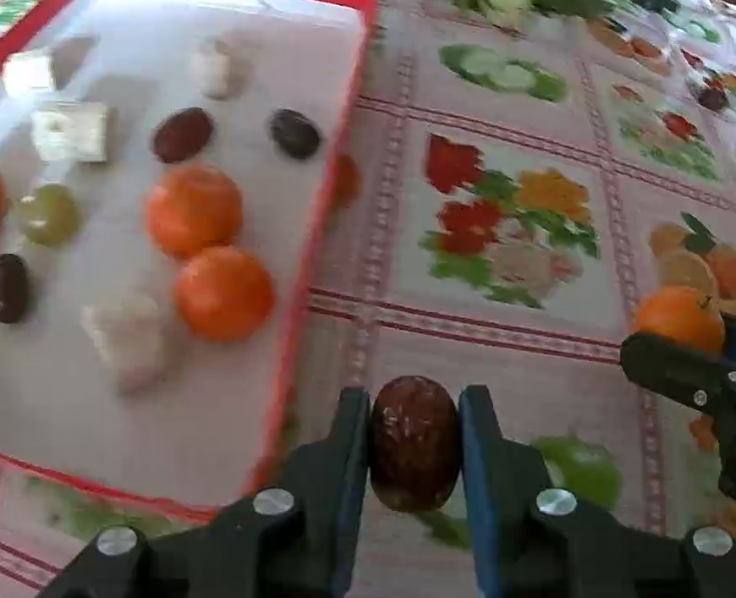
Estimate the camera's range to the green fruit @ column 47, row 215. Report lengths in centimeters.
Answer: 16.9 cm.
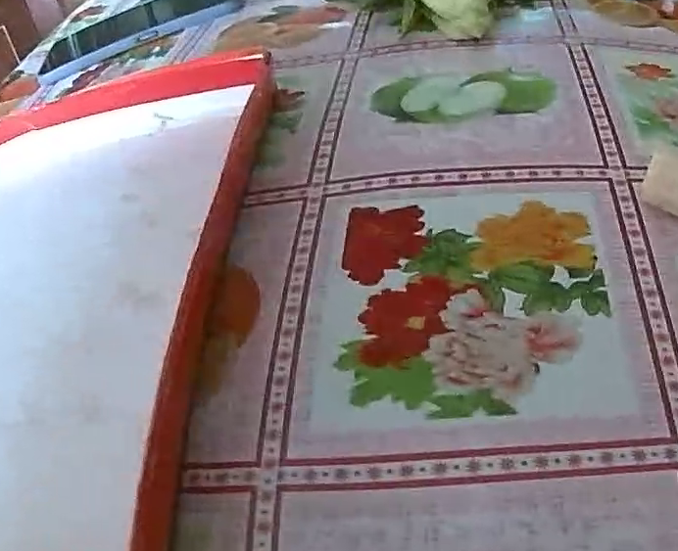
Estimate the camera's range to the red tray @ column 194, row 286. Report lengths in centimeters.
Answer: 18.4 cm.
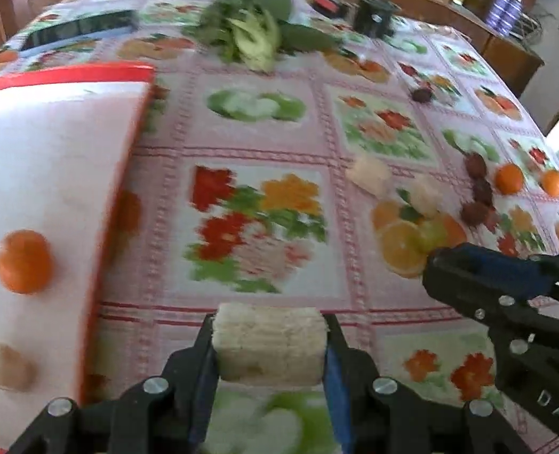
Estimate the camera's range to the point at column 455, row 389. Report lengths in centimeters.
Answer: 16.4 cm.
